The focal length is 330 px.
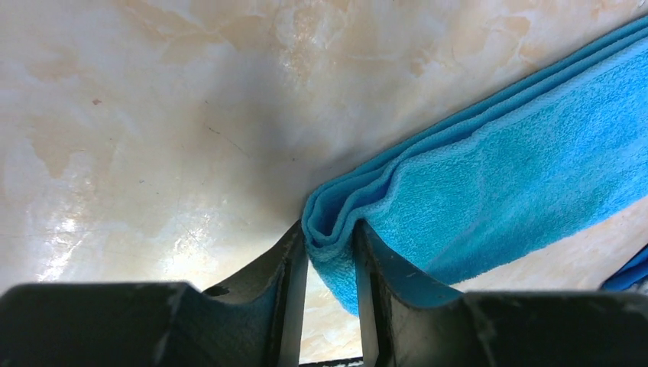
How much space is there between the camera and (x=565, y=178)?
184 mm

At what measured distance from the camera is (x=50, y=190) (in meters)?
0.098

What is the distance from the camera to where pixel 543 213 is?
0.198m

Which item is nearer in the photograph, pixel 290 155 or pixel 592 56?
pixel 290 155

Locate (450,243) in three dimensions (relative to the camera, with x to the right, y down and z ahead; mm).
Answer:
(69, 34, 187)

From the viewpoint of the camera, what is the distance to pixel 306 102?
112mm

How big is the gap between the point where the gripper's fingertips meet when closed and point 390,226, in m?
0.028

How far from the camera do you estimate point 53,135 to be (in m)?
0.089

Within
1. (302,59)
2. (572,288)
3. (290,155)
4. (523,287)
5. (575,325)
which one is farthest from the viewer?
(572,288)

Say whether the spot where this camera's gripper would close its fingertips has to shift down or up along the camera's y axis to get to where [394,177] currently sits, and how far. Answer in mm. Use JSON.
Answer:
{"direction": "up", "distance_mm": 22}

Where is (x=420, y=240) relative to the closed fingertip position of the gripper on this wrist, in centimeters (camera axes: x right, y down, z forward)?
(4.7, 1.0, 2.2)

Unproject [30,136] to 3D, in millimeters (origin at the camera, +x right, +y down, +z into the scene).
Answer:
(-80, -13, 87)

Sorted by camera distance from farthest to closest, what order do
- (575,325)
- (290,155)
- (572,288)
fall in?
(572,288)
(290,155)
(575,325)

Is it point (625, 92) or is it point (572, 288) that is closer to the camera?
point (625, 92)

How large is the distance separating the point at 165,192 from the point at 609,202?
25.0 centimetres

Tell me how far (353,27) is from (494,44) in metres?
0.062

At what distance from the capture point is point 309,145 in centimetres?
12.4

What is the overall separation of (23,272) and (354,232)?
11.7 cm

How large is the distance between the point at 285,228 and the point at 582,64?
151 mm

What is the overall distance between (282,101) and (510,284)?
316 mm

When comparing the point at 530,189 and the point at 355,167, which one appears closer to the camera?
the point at 355,167

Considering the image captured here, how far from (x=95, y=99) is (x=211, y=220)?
0.190 feet

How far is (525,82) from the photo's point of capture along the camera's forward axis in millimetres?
144

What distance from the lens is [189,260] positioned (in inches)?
5.43

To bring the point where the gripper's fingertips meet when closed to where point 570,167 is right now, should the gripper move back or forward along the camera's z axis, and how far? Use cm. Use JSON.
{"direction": "forward", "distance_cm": 3.0}

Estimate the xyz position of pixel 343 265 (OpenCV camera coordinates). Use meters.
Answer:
(0.006, 0.036, 0.145)

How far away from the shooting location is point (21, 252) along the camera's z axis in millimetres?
107
